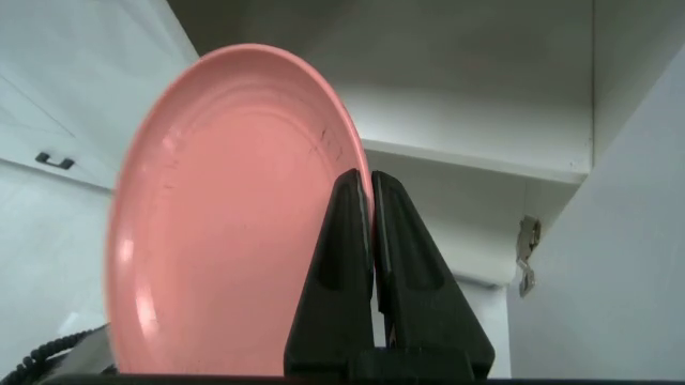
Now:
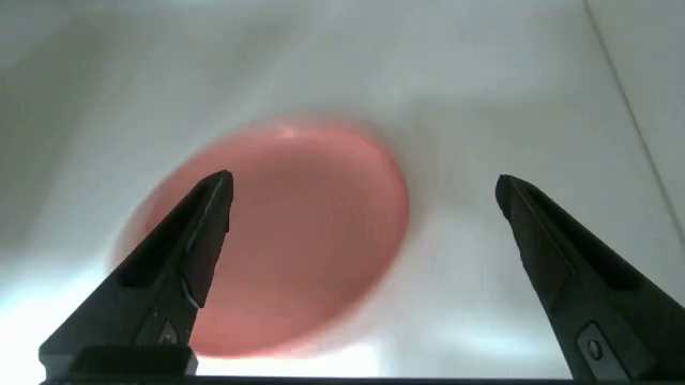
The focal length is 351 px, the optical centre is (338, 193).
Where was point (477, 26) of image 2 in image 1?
out of view
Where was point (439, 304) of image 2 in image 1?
[469, 106]
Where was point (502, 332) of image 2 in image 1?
[498, 116]
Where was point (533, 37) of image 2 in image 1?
out of view
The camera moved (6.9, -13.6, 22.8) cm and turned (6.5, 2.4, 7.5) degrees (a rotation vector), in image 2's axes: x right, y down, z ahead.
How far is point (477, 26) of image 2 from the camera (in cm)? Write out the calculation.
Match in image 1: out of view, so can't triangulate
Depth by eye ≈ 36.5 cm
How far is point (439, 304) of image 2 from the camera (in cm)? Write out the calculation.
Match in image 1: (469, 106)
Lens distortion: small
Corrected for the turn = (469, 106) rotated by (-6.5, -2.4, -7.5) degrees = (440, 133)
Shift in y = 133 - 304 = -171 px
Pixels from centre = 133 - 193 = -60 px
Depth = (focal length · move down - pixels from centre · move ahead) / shift = (351 · (-13.6) - (-60) · 22.8) / (-171) = (-4773.6 - (-1368)) / (-171) = -3405.6 / (-171) = 19.9 cm
